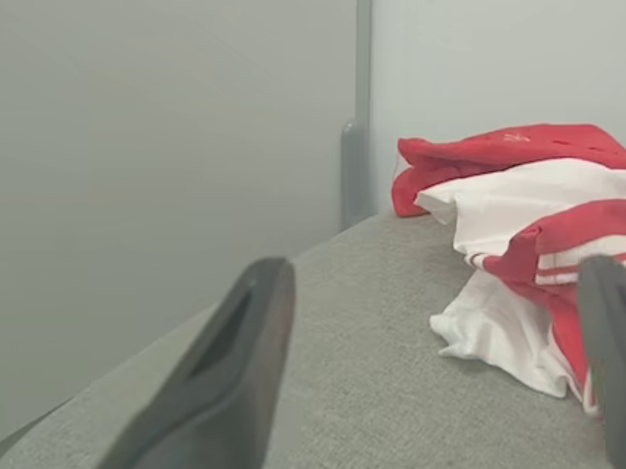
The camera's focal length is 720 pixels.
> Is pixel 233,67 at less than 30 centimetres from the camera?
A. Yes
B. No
B
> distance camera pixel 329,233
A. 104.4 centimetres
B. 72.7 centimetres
A
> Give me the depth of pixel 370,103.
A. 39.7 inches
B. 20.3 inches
A
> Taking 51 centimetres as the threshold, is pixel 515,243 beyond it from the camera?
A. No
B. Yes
A
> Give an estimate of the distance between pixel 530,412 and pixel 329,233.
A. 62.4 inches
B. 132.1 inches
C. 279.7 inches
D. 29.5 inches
D
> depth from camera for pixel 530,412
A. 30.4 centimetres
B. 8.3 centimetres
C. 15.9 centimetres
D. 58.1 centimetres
A
